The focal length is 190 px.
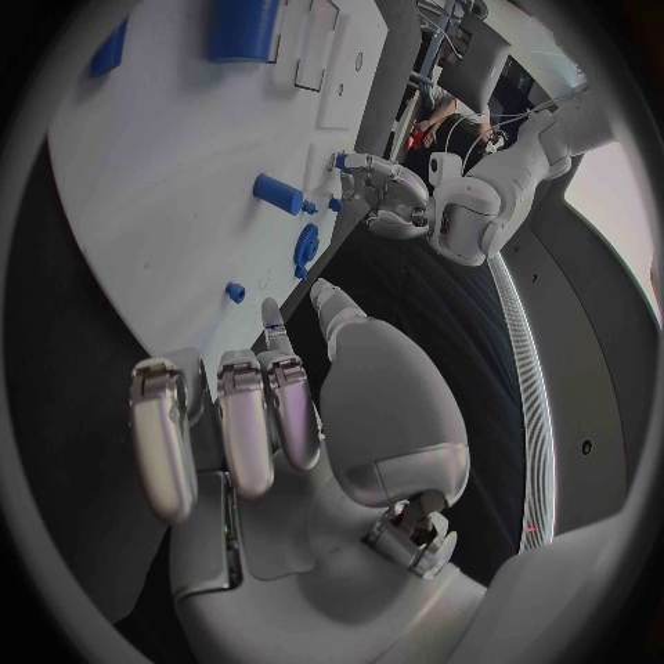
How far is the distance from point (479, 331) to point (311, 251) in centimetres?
143.7

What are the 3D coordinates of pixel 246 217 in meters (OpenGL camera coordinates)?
(-0.065, 0.074, -0.132)

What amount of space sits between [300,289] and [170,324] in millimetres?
316

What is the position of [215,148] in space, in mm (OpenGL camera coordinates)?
(-64, 85, -76)

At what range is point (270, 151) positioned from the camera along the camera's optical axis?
0.12 meters

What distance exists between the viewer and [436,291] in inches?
46.24

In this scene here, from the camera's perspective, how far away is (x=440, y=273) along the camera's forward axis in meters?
1.33

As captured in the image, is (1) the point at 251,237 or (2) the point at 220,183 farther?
(1) the point at 251,237

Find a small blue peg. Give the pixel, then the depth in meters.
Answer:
[235,291], 0.144 meters

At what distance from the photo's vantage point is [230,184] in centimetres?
10.0

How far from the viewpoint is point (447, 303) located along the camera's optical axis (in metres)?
1.15

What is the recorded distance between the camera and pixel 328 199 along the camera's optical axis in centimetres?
30.6

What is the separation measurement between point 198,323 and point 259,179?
0.336 ft

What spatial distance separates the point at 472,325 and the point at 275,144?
1.50 m

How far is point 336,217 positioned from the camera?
1.406 ft

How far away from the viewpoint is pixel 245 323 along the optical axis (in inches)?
9.01

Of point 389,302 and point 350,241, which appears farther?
point 350,241
